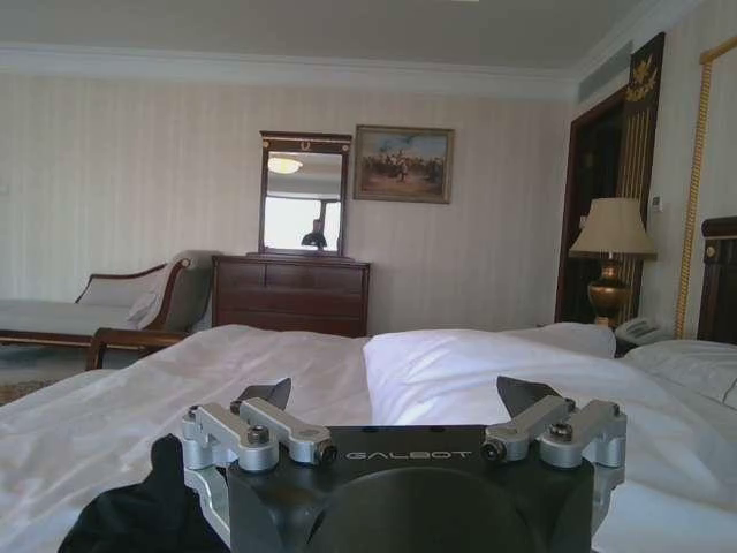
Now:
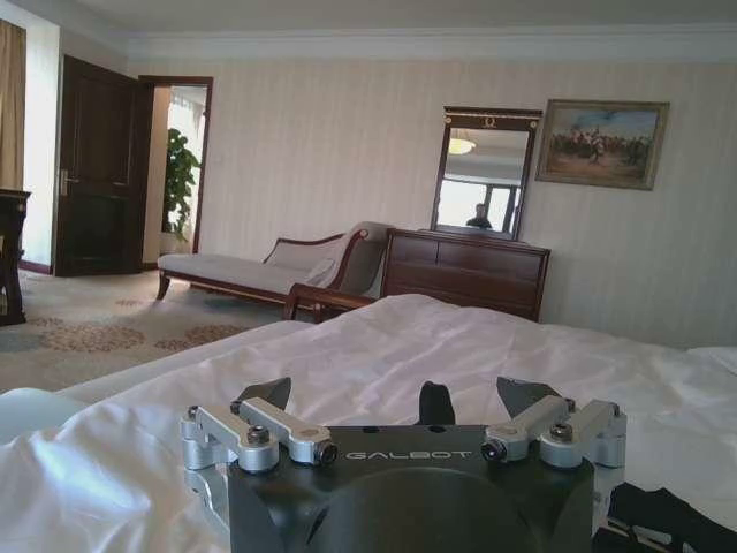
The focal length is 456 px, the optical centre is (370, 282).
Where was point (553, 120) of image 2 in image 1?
[362, 144]
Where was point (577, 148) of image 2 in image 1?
[385, 168]
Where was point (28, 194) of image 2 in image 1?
out of view
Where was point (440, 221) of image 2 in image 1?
[267, 244]
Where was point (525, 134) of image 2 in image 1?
[339, 156]
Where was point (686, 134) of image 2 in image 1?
[470, 156]
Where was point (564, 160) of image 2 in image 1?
[376, 180]
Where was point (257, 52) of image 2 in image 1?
[42, 68]
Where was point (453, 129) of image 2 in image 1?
[271, 153]
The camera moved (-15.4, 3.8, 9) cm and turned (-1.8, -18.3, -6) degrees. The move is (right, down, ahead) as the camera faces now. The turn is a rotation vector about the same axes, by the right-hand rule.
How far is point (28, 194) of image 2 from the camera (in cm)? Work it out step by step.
Same point in image 1: out of view, so can't triangulate
Depth by eye ≈ 264.1 cm
